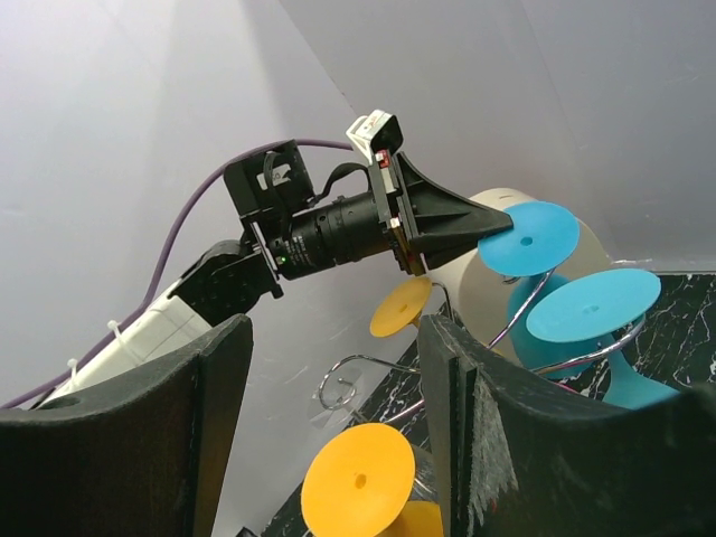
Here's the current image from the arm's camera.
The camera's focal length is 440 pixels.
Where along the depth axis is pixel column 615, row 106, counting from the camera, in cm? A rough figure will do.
about 62 cm

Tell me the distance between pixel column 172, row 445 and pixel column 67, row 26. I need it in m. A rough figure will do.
about 0.85 m

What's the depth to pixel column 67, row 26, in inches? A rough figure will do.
about 27 in

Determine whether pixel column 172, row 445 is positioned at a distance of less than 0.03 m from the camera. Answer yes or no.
no

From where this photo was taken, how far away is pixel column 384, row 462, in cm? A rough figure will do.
about 26 cm

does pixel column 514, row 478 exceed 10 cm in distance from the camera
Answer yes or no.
no

